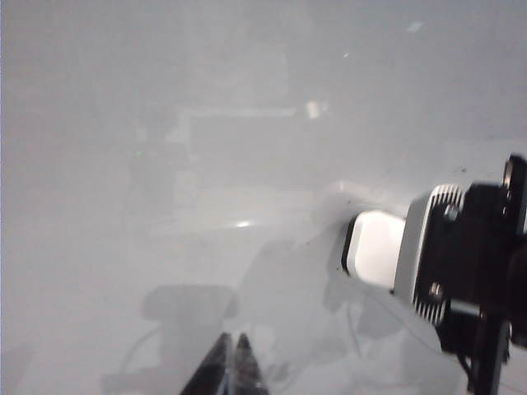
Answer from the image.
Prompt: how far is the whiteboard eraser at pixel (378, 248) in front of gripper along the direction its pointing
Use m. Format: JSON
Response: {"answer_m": 0.243}

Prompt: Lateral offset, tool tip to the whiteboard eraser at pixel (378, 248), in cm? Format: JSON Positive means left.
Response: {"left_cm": -11.6}

